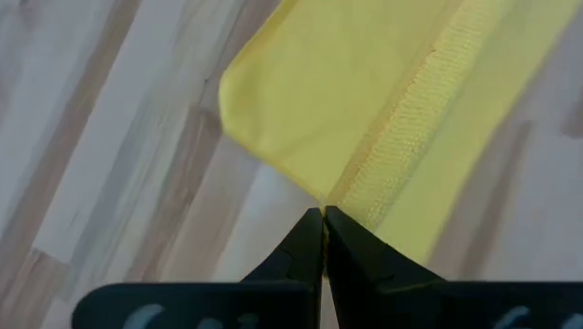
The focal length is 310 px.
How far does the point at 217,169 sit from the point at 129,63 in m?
0.136

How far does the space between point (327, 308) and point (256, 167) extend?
13.0cm

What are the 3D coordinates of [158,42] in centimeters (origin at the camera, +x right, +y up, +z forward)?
(-12.5, 11.5, 28.9)

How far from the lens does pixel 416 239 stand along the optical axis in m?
0.237

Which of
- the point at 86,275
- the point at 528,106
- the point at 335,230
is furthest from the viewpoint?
the point at 86,275

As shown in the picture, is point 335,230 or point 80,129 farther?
point 80,129

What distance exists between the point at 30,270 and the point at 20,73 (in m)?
0.198

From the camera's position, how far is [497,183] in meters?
0.233

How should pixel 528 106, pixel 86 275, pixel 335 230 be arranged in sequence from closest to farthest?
pixel 335 230, pixel 528 106, pixel 86 275

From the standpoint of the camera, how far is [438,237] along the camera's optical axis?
9.33 inches

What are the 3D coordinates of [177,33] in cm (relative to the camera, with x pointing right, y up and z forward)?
(-10.6, 12.2, 28.6)

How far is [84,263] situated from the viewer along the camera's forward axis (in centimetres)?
28.5

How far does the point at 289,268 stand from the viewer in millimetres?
63

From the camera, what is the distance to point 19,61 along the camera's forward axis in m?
0.313

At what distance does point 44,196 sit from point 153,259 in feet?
0.431

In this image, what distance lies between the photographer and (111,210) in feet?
0.933

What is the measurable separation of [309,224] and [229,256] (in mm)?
194

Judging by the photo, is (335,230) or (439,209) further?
(439,209)

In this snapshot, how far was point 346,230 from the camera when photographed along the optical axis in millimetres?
84

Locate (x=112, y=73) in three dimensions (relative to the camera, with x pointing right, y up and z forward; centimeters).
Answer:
(-17.3, 8.8, 29.5)

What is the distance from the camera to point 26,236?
29.8 cm

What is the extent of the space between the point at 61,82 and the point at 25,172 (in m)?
0.096

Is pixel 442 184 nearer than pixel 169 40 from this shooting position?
Yes
